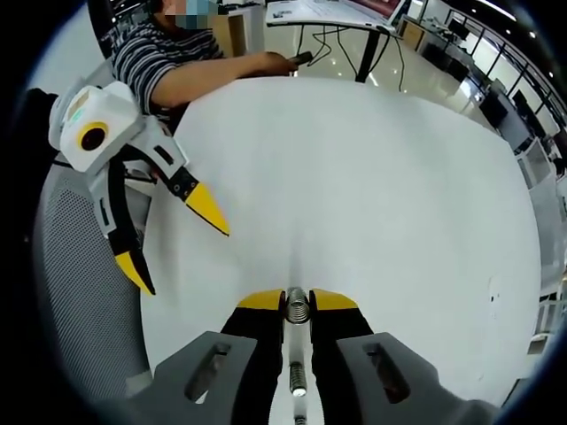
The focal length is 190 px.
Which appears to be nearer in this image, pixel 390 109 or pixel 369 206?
pixel 369 206

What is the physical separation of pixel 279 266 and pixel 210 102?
32.1 centimetres

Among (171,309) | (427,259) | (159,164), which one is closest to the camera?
(159,164)

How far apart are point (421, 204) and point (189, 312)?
337 mm

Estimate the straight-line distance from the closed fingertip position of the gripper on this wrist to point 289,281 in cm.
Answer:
6.6

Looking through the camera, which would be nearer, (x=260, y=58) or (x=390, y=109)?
(x=390, y=109)

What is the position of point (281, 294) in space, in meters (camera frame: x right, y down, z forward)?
(-0.006, 0.051, 0.106)

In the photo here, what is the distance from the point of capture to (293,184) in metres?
0.231

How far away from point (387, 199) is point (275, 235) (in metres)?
0.152

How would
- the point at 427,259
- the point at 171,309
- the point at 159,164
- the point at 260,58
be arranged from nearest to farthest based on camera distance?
1. the point at 159,164
2. the point at 171,309
3. the point at 427,259
4. the point at 260,58

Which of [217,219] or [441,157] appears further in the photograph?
[441,157]

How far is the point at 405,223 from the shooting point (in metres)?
0.215

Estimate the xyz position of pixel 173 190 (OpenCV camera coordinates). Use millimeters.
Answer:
(-103, -17, 142)

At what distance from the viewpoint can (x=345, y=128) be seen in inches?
10.63

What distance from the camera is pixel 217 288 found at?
184mm

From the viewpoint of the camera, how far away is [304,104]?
11.40 inches

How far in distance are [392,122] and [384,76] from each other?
2202 millimetres

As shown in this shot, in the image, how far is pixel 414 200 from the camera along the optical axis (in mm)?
227

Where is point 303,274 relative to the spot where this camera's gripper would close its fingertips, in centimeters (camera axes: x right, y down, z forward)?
(1.0, 0.7, 6.7)

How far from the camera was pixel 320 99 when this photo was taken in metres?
0.297

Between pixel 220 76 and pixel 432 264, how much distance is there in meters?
0.500

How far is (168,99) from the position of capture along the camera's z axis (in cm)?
26.2

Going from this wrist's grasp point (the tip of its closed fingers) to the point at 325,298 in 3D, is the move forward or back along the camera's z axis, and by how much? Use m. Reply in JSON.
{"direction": "back", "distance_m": 0.031}

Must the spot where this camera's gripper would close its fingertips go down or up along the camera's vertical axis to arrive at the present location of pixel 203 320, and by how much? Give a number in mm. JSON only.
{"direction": "down", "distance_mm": 64}

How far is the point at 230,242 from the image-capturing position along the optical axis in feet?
0.669

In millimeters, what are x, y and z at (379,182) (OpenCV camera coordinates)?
(122, -37, 235)

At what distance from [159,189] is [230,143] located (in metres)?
0.128
